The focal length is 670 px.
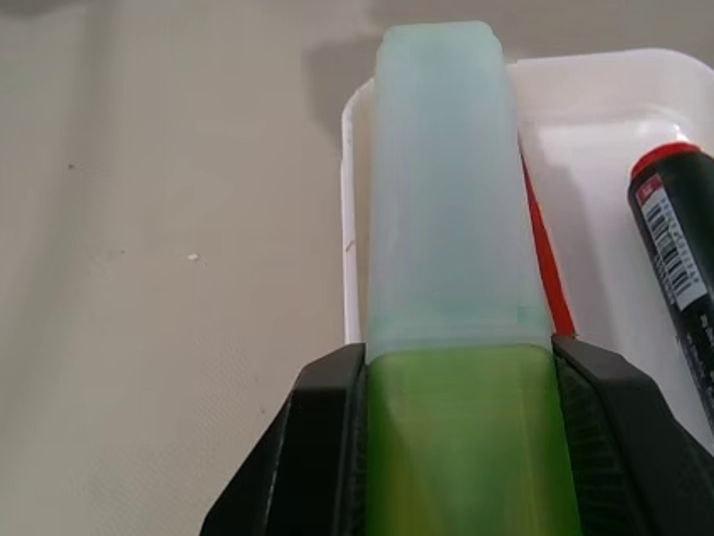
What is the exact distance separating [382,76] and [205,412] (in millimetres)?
76

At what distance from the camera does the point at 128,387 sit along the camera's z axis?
5.58 inches

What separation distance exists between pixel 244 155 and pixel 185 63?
1.97 inches

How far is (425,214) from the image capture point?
0.104 metres

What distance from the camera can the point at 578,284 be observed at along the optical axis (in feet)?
0.468

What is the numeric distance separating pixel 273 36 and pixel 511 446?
0.173 meters

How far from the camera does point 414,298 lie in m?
0.094

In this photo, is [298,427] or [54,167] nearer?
[298,427]

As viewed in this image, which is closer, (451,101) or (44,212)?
(451,101)

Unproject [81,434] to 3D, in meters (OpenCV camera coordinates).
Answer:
(-0.056, 0.034, 0.136)

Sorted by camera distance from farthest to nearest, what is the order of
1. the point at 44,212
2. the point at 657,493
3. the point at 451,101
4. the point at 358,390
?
the point at 44,212 > the point at 451,101 > the point at 358,390 > the point at 657,493

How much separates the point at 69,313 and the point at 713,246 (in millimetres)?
140

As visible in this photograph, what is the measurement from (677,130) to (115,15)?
185 mm

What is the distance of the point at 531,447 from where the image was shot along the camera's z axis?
0.079 meters

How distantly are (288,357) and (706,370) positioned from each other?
0.269ft

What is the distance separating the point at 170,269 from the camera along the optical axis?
161 mm

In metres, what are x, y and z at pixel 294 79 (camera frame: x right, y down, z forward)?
(-0.018, -0.055, 0.201)

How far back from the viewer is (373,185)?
0.380 ft

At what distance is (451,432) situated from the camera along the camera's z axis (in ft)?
0.263

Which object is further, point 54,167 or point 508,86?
point 54,167

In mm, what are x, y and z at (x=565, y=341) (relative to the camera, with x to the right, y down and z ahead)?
(29, 10, 92)

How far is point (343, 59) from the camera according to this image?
0.672 ft

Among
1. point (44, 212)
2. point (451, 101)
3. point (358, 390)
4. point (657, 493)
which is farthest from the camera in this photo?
point (44, 212)
